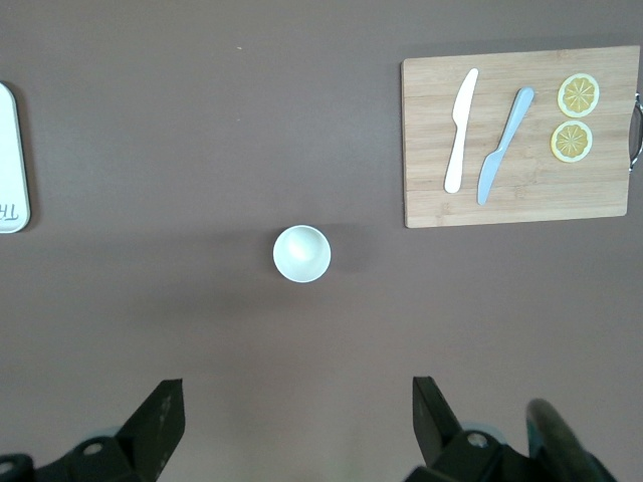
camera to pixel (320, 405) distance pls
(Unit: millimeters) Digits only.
641
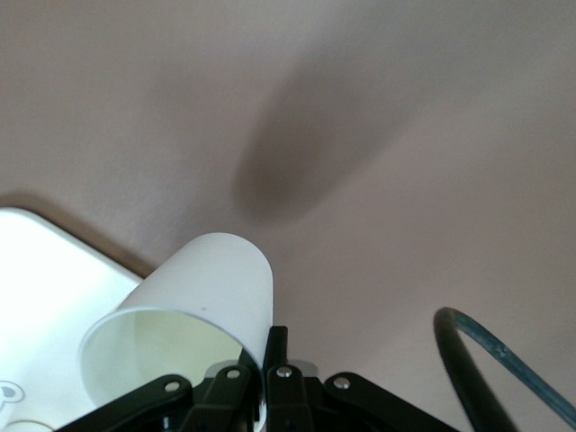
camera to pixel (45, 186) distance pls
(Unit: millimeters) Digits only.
244
